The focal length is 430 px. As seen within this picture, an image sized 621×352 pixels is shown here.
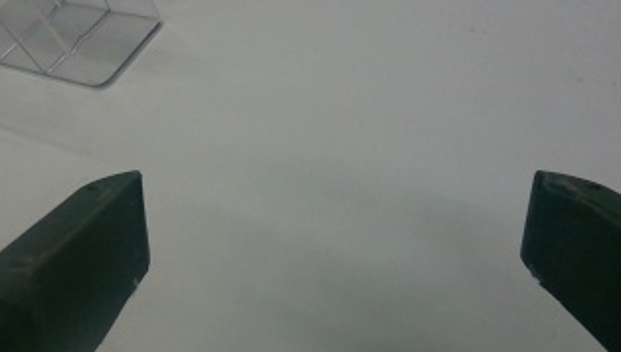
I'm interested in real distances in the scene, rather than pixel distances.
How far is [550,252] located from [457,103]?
0.107 metres

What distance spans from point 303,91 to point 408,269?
0.095 metres

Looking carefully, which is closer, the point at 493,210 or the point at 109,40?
the point at 493,210

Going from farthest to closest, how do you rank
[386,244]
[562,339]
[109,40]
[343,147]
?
[109,40] > [343,147] > [386,244] > [562,339]

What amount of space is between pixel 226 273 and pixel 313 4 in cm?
15.6

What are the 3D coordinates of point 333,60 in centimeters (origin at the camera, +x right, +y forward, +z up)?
(1.1, 20.9, 5.6)

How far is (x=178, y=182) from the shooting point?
0.592ft

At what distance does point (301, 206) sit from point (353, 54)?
0.086 metres

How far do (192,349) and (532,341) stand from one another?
0.106m

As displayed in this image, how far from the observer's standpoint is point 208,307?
14.9cm

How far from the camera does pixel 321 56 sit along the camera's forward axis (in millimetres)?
212

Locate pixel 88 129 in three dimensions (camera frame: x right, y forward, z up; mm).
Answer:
(-109, 206, 23)

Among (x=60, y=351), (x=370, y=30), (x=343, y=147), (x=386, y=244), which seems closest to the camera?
(x=60, y=351)

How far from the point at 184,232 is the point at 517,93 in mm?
148

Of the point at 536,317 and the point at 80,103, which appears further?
the point at 80,103

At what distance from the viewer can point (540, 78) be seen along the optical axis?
0.185m

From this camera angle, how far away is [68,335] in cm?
6.5

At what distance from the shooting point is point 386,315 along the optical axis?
0.460 feet

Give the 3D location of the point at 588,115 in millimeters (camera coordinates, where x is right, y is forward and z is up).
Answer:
(109, 172, 24)

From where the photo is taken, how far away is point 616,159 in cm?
16.0

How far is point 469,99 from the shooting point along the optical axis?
184 millimetres

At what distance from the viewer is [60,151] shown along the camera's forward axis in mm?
200

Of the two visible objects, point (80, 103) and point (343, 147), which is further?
point (80, 103)
